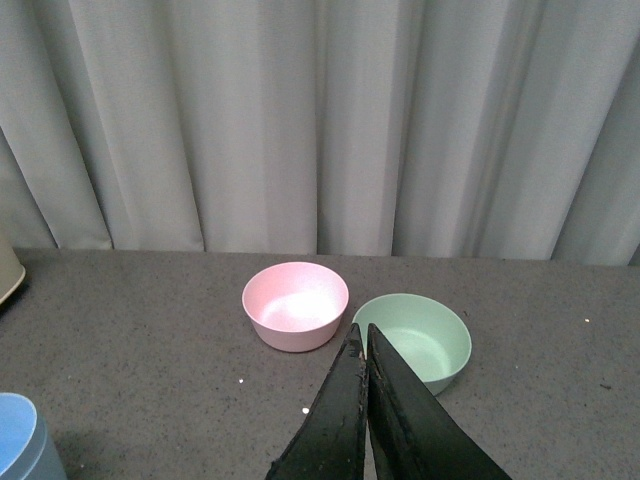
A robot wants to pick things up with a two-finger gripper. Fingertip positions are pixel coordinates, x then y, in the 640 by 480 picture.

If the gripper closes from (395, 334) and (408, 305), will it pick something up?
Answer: Yes

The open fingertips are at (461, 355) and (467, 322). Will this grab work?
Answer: No

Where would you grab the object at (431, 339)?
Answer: [[420, 373], [467, 415]]

